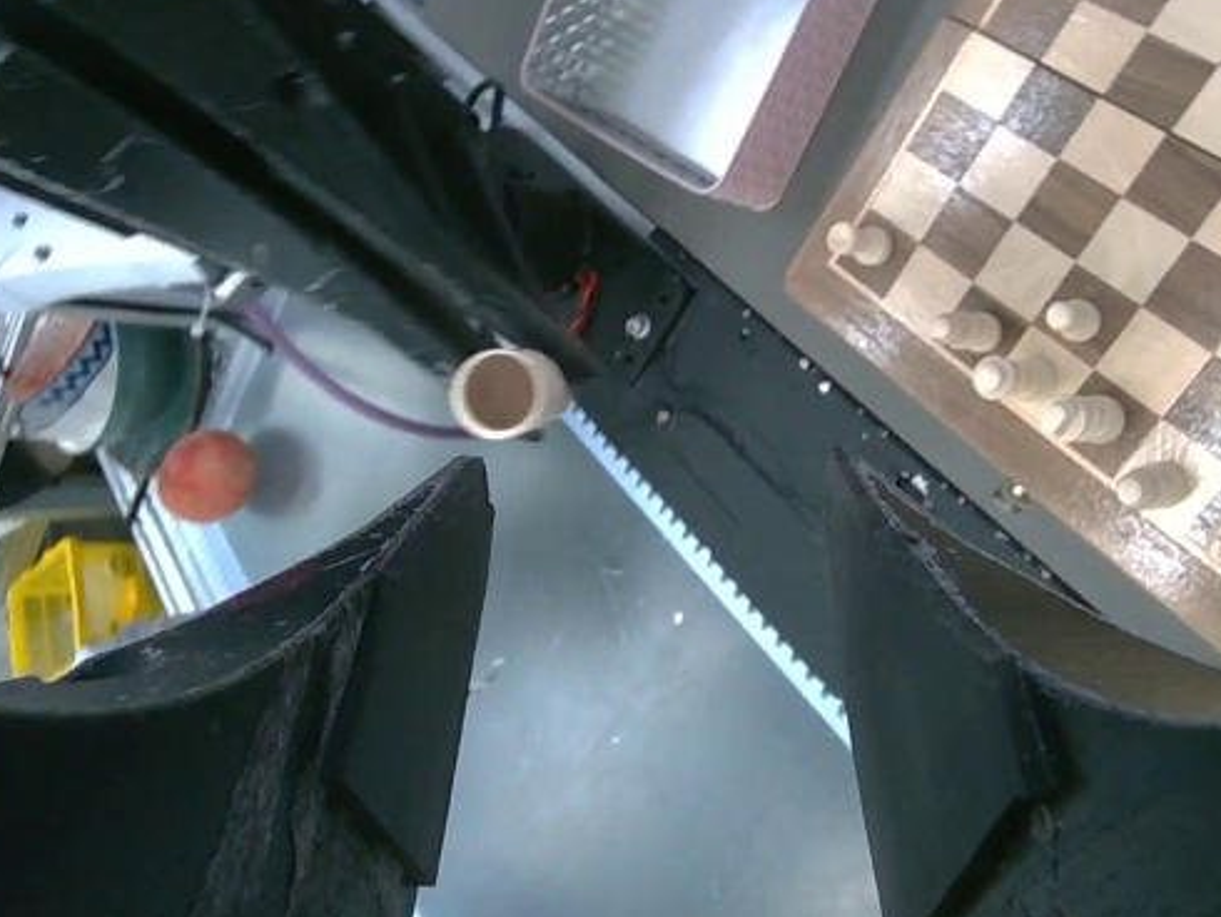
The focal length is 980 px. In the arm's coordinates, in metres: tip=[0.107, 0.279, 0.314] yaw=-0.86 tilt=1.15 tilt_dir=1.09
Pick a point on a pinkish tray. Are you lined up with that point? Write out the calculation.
Pinkish tray: pixel (821, 56)
Where the gripper would land if it went straight down: (1132, 478)
Gap right in the picture ≈ -0.130 m
Gap up in the picture ≈ 0.200 m
Picture right, in the arm's axes = (cos(yaw), sin(yaw)) = (cos(-0.86), sin(-0.86)) = (0.652, -0.758)
Picture up, in the arm's axes = (-sin(yaw), cos(yaw)) = (0.758, 0.652)
Move = gap right × picture right + gap up × picture up = -0.130 × (0.652, -0.758) + 0.200 × (0.758, 0.652) = (0.067, 0.229) m
Target = tip + move = (0.107, 0.279) + (0.067, 0.229) = (0.174, 0.508) m
Length of the move = √(0.067² + 0.229²) = 0.239 m
Lined up (within 0.02 m)? 0.239 ≥ 0.02, so no
